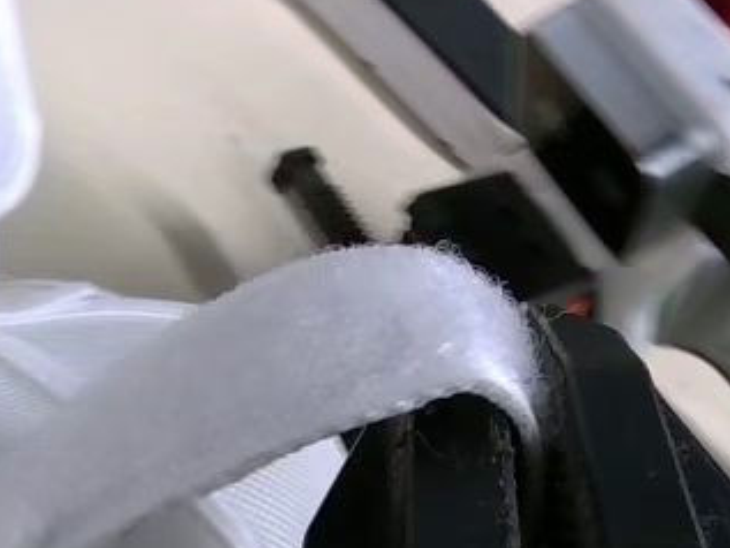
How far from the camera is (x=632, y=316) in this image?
8.40 inches

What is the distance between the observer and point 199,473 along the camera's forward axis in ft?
0.22

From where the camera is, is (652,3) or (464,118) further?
(464,118)

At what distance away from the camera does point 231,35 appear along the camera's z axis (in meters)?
0.34

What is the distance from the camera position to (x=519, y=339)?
76 mm

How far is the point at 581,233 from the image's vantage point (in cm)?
18.8

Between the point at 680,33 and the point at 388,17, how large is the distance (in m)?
0.20

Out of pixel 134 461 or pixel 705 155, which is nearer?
pixel 134 461

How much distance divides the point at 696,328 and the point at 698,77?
0.10 metres

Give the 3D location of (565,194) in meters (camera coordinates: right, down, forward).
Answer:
(0.042, -0.017, 0.187)

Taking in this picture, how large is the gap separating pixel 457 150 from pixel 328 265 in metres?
0.28

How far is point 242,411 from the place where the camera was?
0.07 metres

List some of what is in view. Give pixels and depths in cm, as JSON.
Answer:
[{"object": "hook-and-loop strap", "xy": [261, 408], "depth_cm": 6.8}]

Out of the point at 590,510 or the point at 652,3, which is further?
the point at 652,3

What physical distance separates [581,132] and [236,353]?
0.371ft

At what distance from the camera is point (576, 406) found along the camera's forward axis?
0.07 meters

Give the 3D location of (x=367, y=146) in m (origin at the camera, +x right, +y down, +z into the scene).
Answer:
(0.001, -0.047, 0.337)

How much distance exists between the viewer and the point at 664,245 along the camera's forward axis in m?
0.18
